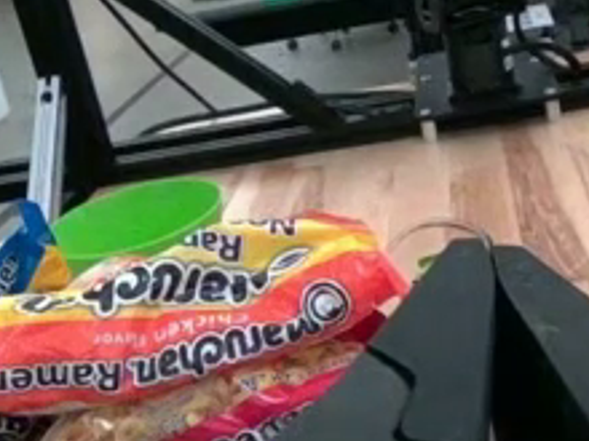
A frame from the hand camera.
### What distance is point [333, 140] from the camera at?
Approx. 0.781 m

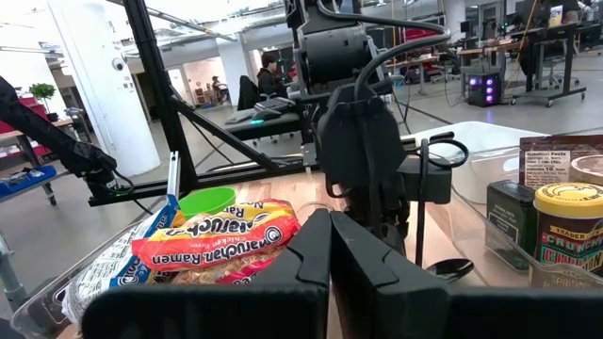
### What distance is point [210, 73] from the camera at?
Approx. 5.010 m

